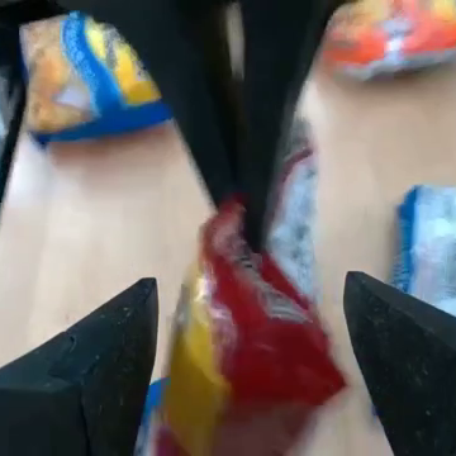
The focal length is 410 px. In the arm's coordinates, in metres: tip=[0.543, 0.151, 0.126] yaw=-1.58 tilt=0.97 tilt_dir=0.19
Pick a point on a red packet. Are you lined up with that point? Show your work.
Red packet: pixel (242, 331)
Where the gripper would land, going straight down: (250, 297)
Offset right in the image ≈ 0.000 m
Offset up in the image ≈ -0.015 m
Image right, in the arm's axes = (cos(yaw), sin(yaw)) = (cos(-1.58), sin(-1.58)) = (-0.009, -1.000)
Image up, in the arm's axes = (-sin(yaw), cos(yaw)) = (1.000, -0.009)
Move = offset right × image right + offset up × image up = 0.000 × (-0.009, -1.000) + (-0.015) × (1.000, -0.009) = (-0.015, 0.000) m
Goal = tip + move = (0.543, 0.151) + (-0.015, 0.000) = (0.528, 0.151) m
Distance to move = √((-0.015)² + 0.000²) = 0.015 m
Lined up (within 0.02 m)? 0.015 < 0.02, so yes
